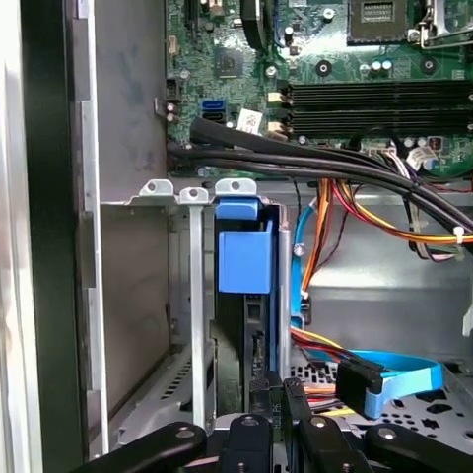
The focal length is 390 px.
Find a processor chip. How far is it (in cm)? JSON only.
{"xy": [376, 20], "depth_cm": 28.0}
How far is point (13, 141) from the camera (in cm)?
34.1
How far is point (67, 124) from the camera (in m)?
0.151
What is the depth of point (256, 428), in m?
0.104
